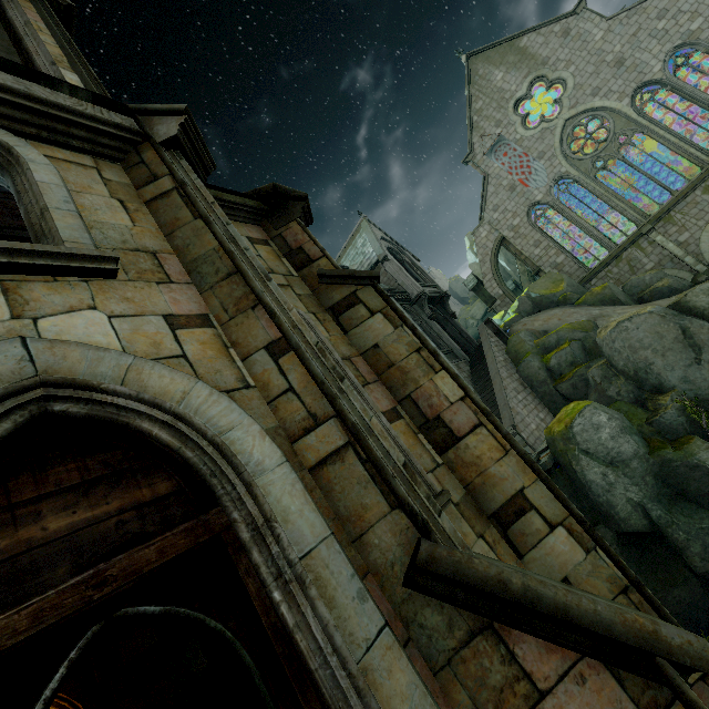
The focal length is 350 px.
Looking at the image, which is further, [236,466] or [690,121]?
[690,121]

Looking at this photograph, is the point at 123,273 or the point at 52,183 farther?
the point at 52,183

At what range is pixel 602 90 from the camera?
24.7 meters

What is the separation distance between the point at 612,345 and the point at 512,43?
27.8 m

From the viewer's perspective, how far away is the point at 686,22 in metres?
21.8

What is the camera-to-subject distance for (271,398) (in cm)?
312

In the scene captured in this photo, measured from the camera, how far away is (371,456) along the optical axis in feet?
9.23

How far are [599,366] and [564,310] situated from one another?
8967 millimetres

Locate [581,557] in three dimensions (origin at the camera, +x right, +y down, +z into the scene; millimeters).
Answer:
(2634, 2363, 4121)

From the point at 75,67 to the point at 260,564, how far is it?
741 cm

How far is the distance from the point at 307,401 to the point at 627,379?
50.2 ft

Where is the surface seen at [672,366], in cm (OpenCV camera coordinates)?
(1115, 41, 1241)

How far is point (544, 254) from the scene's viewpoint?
28.0 m

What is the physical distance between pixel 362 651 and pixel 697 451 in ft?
44.3

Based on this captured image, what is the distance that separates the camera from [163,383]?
8.59 ft

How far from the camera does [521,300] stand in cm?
2514

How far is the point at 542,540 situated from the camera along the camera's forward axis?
166 inches

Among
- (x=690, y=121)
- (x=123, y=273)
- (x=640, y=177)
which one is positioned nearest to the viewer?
(x=123, y=273)

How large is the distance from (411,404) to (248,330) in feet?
8.40

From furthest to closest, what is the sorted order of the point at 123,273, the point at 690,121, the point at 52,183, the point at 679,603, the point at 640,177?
the point at 640,177, the point at 690,121, the point at 679,603, the point at 52,183, the point at 123,273

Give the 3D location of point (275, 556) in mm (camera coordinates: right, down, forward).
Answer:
(-494, 1261, 2211)

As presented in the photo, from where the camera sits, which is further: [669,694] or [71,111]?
[71,111]

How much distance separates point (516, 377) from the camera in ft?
65.7
